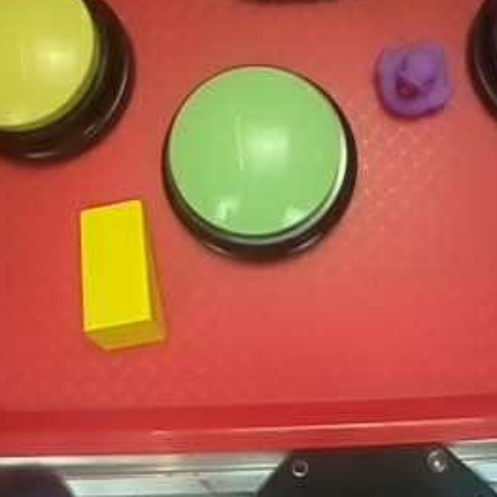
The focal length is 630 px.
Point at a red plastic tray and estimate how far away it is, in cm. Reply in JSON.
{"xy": [316, 388], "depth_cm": 27.9}
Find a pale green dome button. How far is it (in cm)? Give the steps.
Pixel: (261, 157)
Edge pixels: (190, 94), (326, 231)
Span in pixels = √((326 - 190)² + (231 - 94)²) = 193 px
Actual span ≈ 8.1 cm
Depth = focal length · actual span / span in pixels = 630 · 8.1 / 193 = 26.4 cm
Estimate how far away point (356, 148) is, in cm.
28.6
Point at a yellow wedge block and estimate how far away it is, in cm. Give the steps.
Pixel: (121, 273)
Edge pixels: (103, 207), (127, 346)
Span in pixels = √((127 - 103)² + (346 - 207)²) = 141 px
Actual span ≈ 6.2 cm
Depth = focal length · actual span / span in pixels = 630 · 6.2 / 141 = 27.7 cm
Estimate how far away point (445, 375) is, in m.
0.28
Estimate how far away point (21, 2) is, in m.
0.26
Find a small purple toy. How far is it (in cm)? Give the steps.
Pixel: (412, 78)
Edge pixels: (406, 45), (420, 115)
Span in pixels = √((420 - 406)² + (115 - 45)²) = 71 px
Actual span ≈ 3.1 cm
Depth = focal length · actual span / span in pixels = 630 · 3.1 / 71 = 27.5 cm
